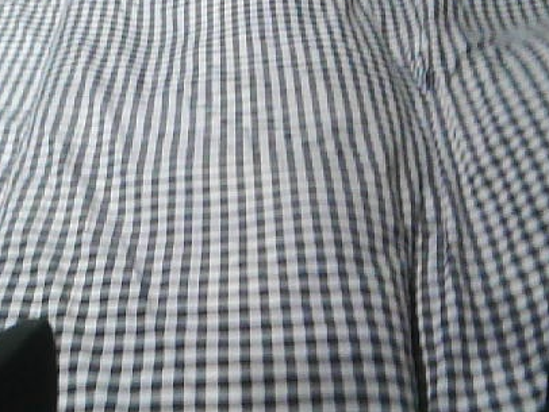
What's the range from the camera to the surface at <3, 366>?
4.0 inches.
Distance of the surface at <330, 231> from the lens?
29.5 inches.
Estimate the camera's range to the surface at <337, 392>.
24.3 inches.
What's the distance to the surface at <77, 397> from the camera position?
25.2 inches.
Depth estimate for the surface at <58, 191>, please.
33.2 inches.
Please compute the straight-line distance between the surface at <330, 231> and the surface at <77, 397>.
12.1 inches.
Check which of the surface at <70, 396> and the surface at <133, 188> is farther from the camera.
The surface at <133, 188>.
